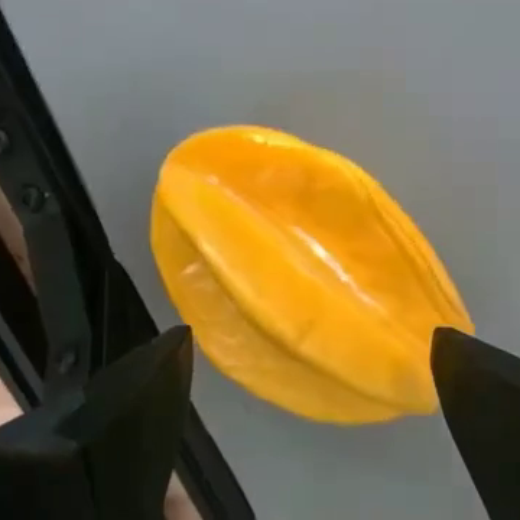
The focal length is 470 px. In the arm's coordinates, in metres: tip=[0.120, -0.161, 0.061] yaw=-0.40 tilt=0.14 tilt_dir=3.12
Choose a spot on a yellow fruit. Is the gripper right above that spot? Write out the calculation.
Yellow fruit: pixel (302, 275)
Spot straight below the gripper: (315, 340)
Offset right in the picture ≈ -0.004 m
Offset up in the picture ≈ 0.012 m
Picture right, in the arm's axes = (cos(yaw), sin(yaw)) = (cos(-0.40), sin(-0.40)) = (0.921, -0.389)
Picture up, in the arm's axes = (-sin(yaw), cos(yaw)) = (0.389, 0.921)
Move = offset right · picture right + offset up · picture up = -0.004 · (0.921, -0.389) + 0.012 · (0.389, 0.921) = (0.001, 0.013) m
Target = tip + move = (0.120, -0.161) + (0.001, 0.013) = (0.121, -0.148) m
Length of the move = √(0.001² + 0.013²) = 0.013 m
Lined up (within 0.02 m)? 0.013 < 0.02, so yes
